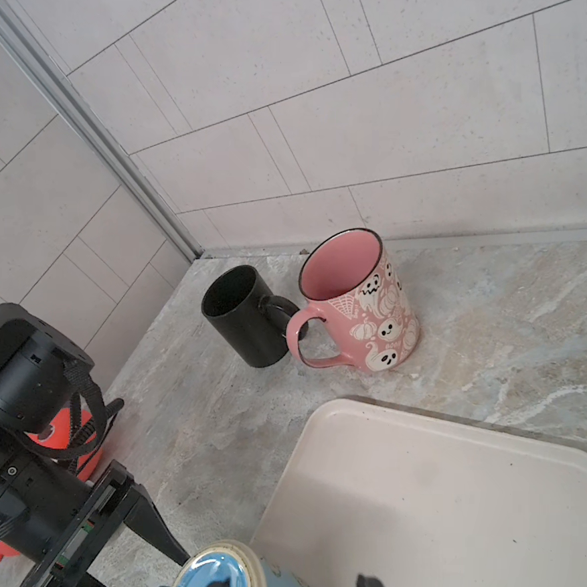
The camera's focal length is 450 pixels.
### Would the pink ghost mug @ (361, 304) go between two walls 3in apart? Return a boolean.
false

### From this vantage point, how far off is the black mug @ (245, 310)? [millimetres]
520mm

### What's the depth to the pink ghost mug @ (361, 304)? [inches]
16.2in

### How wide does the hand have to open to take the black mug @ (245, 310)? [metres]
0.081m

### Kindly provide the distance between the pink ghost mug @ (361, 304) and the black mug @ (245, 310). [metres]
0.161m

